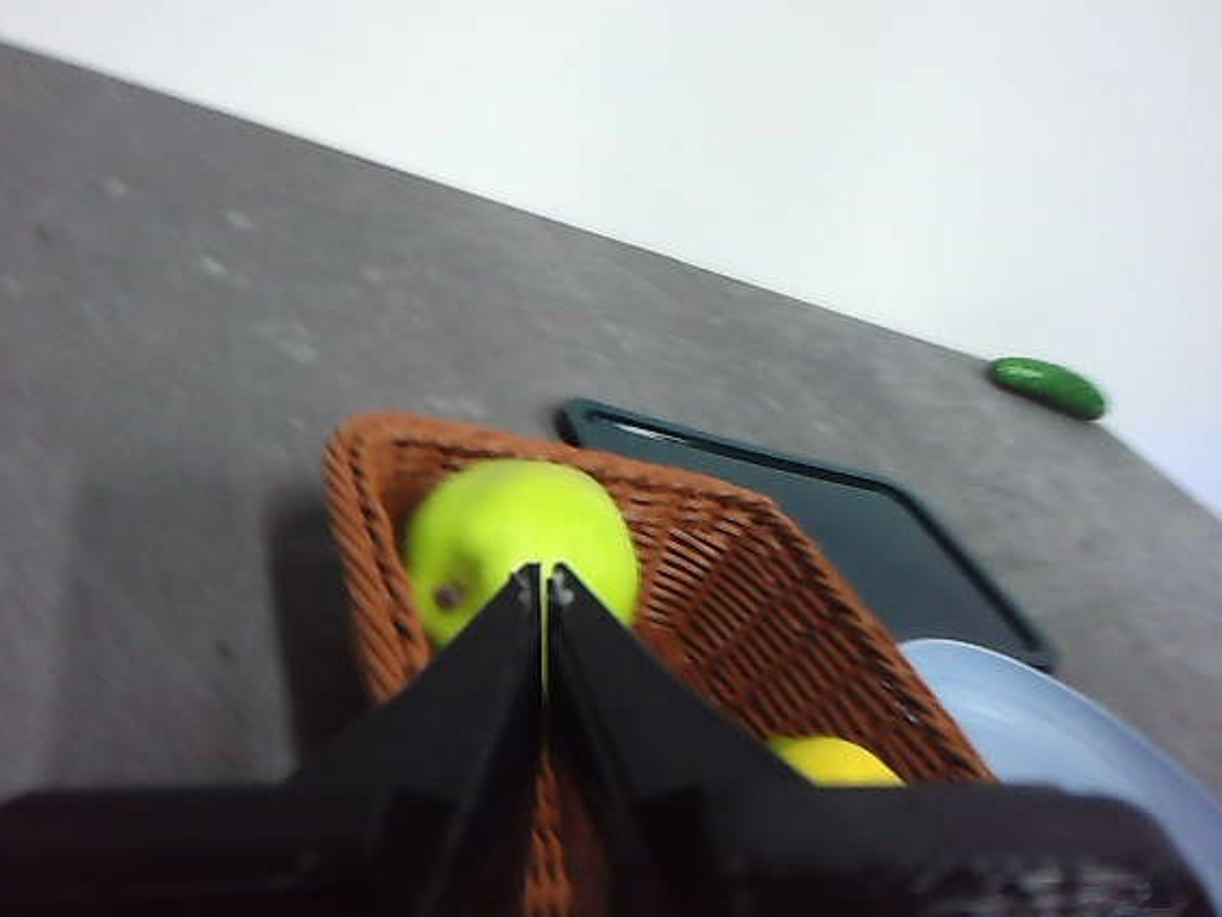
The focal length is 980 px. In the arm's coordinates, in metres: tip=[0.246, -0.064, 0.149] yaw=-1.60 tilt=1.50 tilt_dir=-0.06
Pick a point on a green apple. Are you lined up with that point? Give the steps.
Green apple: pixel (512, 538)
Where the gripper would land if lowered straight down: below the picture
Offset right in the picture ≈ 0.020 m
Offset up in the picture ≈ 0.116 m
Picture right, in the arm's axes = (cos(yaw), sin(yaw)) = (cos(-1.60), sin(-1.60)) = (-0.029, -1.000)
Picture up, in the arm's axes = (-sin(yaw), cos(yaw)) = (1.000, -0.029)
Move = offset right × picture right + offset up × picture up = 0.020 × (-0.029, -1.000) + 0.116 × (1.000, -0.029) = (0.115, -0.023) m
Target = tip + move = (0.246, -0.064) + (0.115, -0.023) = (0.361, -0.087) m
Length of the move = √(0.115² + (-0.023)²) = 0.117 m
Lined up (within 0.02 m)? 0.117 ≥ 0.02, so no
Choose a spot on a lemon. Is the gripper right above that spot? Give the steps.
Lemon: pixel (830, 759)
Where the gripper would land if lowered straight down: below the picture
Offset right in the picture ≈ 0.119 m
Offset up in the picture ≈ 0.091 m
Picture right, in the arm's axes = (cos(yaw), sin(yaw)) = (cos(-1.60), sin(-1.60)) = (-0.029, -1.000)
Picture up, in the arm's axes = (-sin(yaw), cos(yaw)) = (1.000, -0.029)
Move = offset right × picture right + offset up × picture up = 0.119 × (-0.029, -1.000) + 0.091 × (1.000, -0.029) = (0.088, -0.122) m
Target = tip + move = (0.246, -0.064) + (0.088, -0.122) = (0.334, -0.186) m
Length of the move = √(0.088² + (-0.122)²) = 0.150 m
Lined up (within 0.02 m)? 0.150 ≥ 0.02, so no
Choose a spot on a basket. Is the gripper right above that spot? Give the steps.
Basket: pixel (746, 571)
Where the gripper would land if lowered straight down: below the picture
Offset right in the picture ≈ 0.131 m
Offset up in the picture ≈ 0.209 m
Picture right, in the arm's axes = (cos(yaw), sin(yaw)) = (cos(-1.60), sin(-1.60)) = (-0.029, -1.000)
Picture up, in the arm's axes = (-sin(yaw), cos(yaw)) = (1.000, -0.029)
Move = offset right × picture right + offset up × picture up = 0.131 × (-0.029, -1.000) + 0.209 × (1.000, -0.029) = (0.205, -0.137) m
Target = tip + move = (0.246, -0.064) + (0.205, -0.137) = (0.451, -0.201) m
Length of the move = √(0.205² + (-0.137)²) = 0.247 m
Lined up (within 0.02 m)? 0.247 ≥ 0.02, so no
